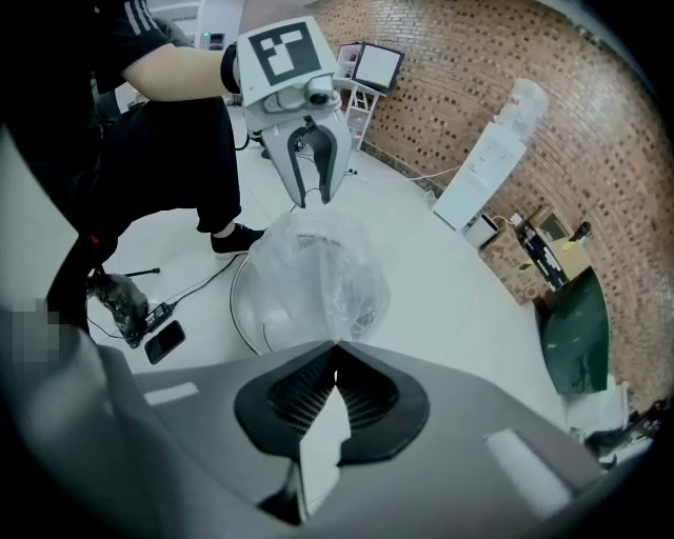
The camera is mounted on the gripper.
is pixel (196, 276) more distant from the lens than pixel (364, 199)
No
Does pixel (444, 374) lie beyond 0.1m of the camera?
No
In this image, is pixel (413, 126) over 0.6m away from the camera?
Yes
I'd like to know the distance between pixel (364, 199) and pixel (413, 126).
1.173m
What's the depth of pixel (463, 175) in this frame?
0.885m.
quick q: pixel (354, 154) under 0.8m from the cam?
No
